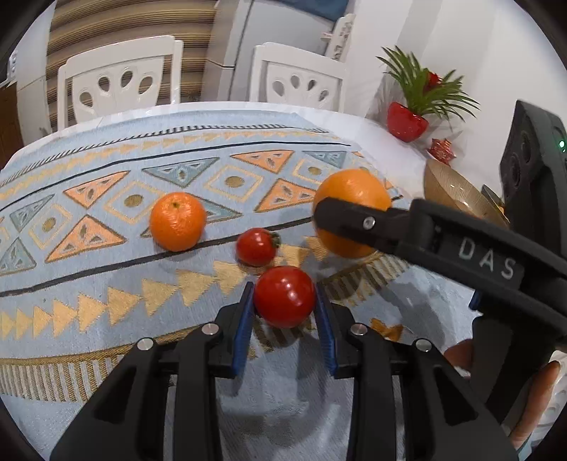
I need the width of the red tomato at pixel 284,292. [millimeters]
31 mm
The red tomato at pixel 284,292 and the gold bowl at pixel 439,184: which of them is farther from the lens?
the gold bowl
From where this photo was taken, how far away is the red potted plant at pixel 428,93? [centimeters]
47.5 cm
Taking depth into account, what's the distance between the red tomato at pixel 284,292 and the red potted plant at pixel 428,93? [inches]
29.9 in
